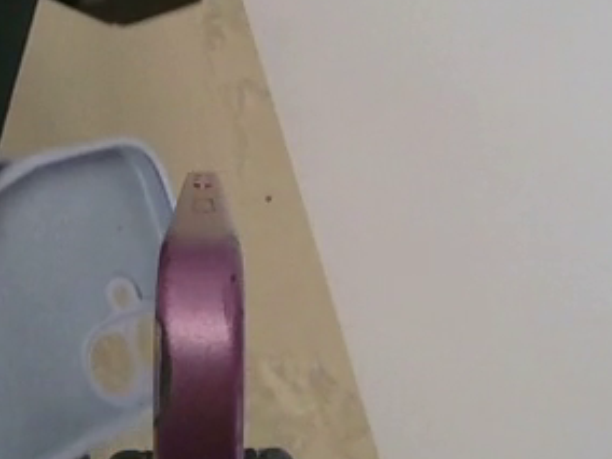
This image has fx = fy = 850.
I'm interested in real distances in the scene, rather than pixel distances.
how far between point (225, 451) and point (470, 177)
roughly 51.7 centimeters
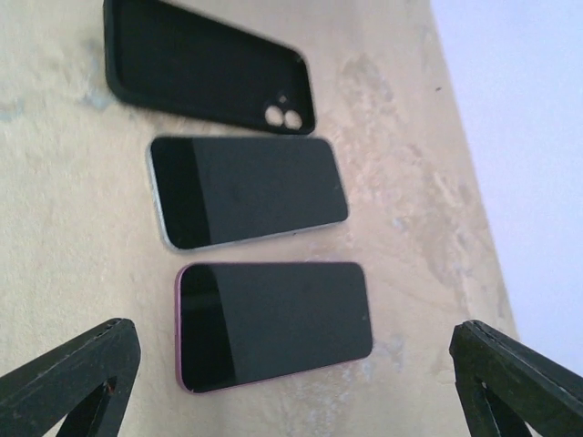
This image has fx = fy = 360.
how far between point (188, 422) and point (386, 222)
roughly 22.4 centimeters
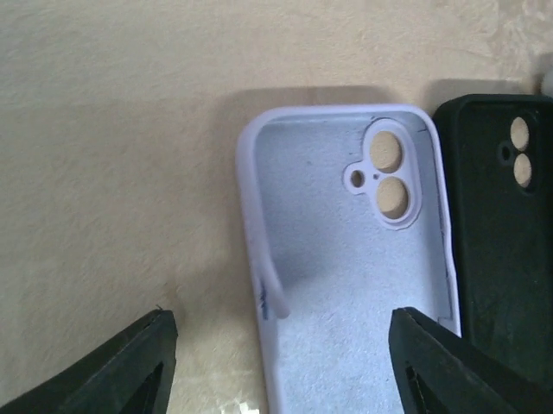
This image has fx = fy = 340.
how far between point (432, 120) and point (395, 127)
roughly 1.9 centimeters
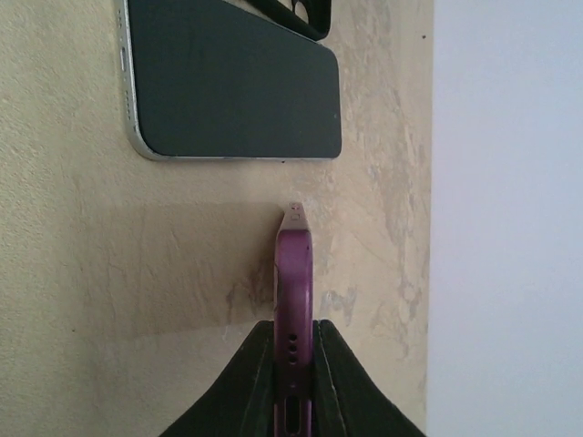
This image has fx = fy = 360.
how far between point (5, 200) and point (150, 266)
roughly 5.3 centimeters
